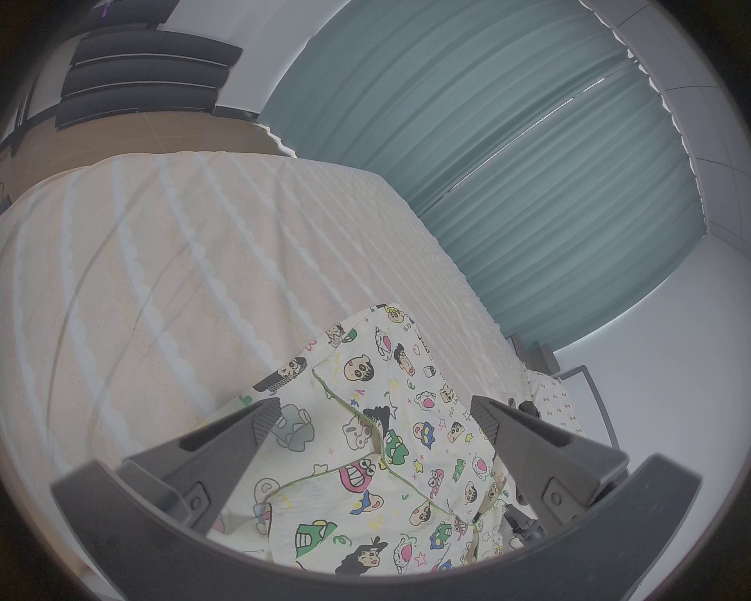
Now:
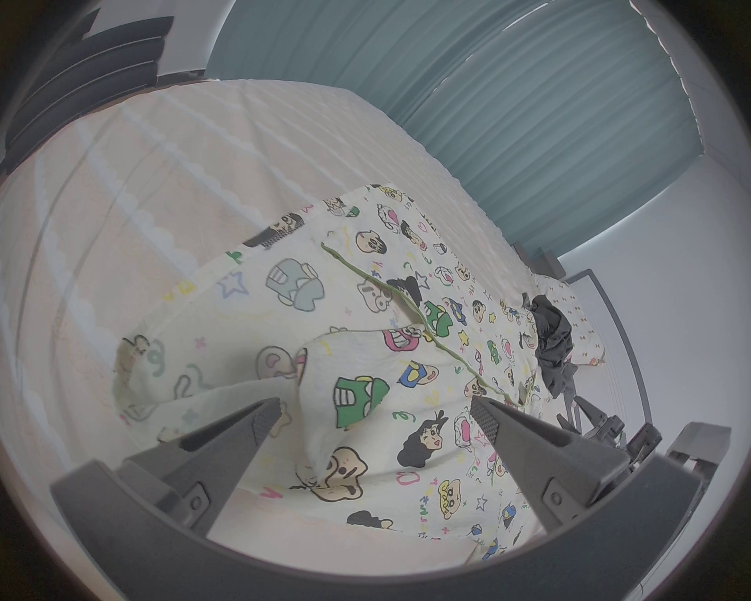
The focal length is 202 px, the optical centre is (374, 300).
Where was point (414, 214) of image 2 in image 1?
[411, 336]
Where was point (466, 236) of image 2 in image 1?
[459, 347]
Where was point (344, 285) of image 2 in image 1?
[331, 427]
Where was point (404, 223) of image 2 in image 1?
[399, 346]
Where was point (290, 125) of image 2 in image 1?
[315, 230]
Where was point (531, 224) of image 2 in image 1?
[530, 318]
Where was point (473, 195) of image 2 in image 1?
[478, 287]
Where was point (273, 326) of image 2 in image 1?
[270, 462]
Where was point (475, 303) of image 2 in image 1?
[455, 424]
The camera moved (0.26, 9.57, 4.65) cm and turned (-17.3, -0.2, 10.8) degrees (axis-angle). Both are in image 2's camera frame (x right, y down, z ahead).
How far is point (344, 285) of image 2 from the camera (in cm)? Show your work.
Match in image 1: (331, 427)
Lens distortion: too large to triangulate
Depth by eye ~ 18.6 cm
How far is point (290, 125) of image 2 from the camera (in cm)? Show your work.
Match in image 1: (315, 230)
Lens distortion: too large to triangulate
Depth by eye ~ 27.4 cm
